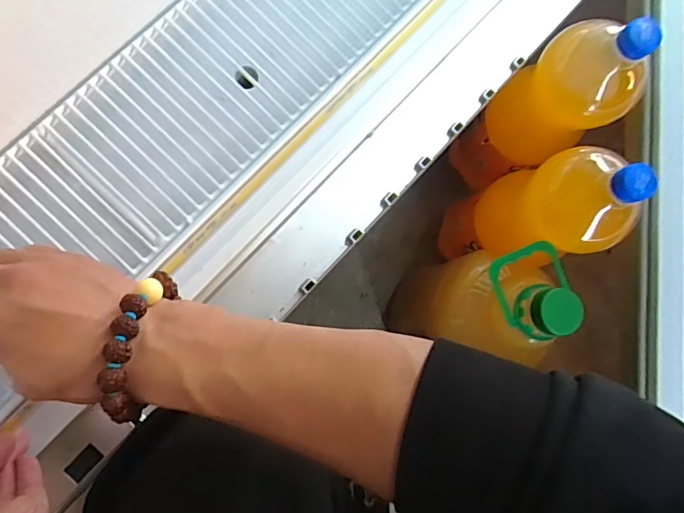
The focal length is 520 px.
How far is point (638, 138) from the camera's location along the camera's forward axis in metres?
0.507

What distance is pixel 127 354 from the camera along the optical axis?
0.847 ft

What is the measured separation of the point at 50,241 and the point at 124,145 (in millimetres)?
87

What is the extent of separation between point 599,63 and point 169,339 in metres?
0.429

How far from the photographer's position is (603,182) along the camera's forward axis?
452 millimetres

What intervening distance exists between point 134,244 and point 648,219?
44.0 cm

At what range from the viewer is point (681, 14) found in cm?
49.7

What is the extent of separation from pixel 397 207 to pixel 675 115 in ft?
1.052

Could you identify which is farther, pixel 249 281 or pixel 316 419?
pixel 249 281

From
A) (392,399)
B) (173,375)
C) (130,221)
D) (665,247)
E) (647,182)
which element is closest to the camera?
(392,399)

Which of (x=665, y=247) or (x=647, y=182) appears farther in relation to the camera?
(x=665, y=247)

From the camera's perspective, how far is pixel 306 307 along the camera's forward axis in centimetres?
69.0

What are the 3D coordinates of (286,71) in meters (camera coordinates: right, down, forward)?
(-0.045, -0.145, 0.407)

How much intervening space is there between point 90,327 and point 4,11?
0.258 meters

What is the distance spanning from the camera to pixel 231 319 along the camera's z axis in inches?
11.02

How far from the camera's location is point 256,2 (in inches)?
16.18

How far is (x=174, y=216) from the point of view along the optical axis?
37.1 centimetres

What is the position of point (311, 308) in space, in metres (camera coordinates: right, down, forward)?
(-0.043, 0.069, 0.691)

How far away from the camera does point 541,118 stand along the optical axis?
547 millimetres

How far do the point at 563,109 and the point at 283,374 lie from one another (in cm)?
41.4

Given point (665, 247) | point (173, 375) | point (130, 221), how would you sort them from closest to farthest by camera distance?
point (173, 375) < point (130, 221) < point (665, 247)

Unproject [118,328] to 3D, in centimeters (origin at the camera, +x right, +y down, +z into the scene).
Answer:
(-11.7, 3.8, 26.3)
